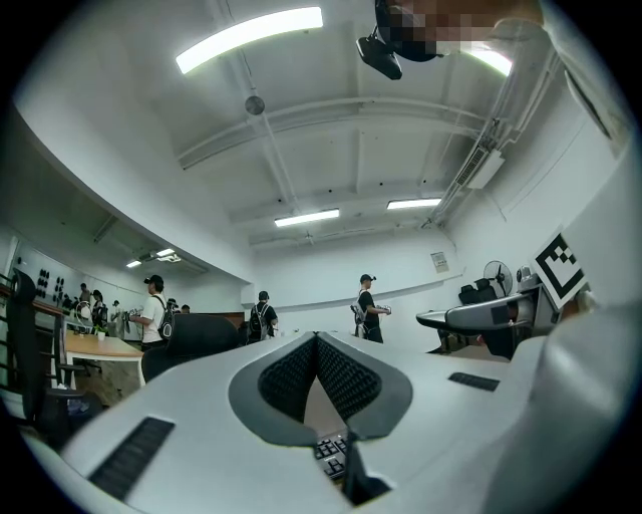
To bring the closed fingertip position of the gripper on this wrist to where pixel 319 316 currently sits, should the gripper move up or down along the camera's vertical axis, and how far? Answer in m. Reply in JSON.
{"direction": "down", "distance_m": 1.467}

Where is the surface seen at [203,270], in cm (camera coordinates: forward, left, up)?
(424.5, 383.5, -43.8)

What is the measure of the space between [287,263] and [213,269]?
75.72 inches

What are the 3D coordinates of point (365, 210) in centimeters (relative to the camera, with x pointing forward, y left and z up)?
(360.5, -113.8, 117.3)

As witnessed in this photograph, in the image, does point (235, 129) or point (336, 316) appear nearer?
point (235, 129)

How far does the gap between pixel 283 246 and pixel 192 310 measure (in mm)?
3748

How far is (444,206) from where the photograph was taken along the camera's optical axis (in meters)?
3.313

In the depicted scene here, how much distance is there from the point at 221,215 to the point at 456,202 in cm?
612.8

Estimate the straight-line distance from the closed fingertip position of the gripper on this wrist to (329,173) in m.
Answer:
3.058

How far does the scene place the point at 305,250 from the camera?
4246mm

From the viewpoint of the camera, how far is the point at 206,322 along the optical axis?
22.62 inches

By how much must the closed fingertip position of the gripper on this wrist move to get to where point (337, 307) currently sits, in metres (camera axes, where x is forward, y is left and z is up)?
(3.628, -0.438, -1.237)

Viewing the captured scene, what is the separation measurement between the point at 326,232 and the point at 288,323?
2592 mm

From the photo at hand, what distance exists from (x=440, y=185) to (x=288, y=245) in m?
4.457

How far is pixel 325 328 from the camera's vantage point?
360.0cm

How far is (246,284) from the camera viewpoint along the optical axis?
3.911 meters

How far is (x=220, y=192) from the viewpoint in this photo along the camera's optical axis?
2.623 metres

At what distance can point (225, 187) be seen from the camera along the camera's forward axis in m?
2.546

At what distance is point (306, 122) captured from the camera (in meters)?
1.712

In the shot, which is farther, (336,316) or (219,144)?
(336,316)

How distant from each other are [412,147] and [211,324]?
361.5cm

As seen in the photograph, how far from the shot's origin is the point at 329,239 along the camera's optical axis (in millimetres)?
4263

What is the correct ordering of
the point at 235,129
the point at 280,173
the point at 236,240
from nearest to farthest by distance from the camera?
1. the point at 235,129
2. the point at 280,173
3. the point at 236,240

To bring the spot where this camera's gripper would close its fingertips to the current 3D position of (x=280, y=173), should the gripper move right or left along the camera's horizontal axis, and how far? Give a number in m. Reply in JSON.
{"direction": "left", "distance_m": 0.723}

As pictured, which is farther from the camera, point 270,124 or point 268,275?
point 268,275

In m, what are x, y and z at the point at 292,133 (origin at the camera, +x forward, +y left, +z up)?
(1.816, 0.400, 1.803)

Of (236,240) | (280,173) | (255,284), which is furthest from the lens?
(255,284)
